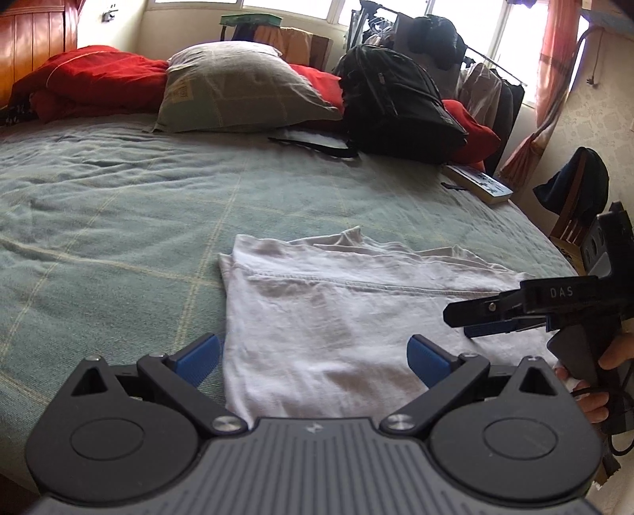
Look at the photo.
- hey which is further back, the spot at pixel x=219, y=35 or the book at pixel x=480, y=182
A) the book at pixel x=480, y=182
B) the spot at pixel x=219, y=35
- B
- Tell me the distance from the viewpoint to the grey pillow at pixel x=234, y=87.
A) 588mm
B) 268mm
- A
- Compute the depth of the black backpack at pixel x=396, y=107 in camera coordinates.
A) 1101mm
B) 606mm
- B
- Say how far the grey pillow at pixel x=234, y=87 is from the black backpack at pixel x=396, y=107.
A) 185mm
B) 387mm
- B
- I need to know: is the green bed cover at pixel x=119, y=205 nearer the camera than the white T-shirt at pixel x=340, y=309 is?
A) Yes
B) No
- B
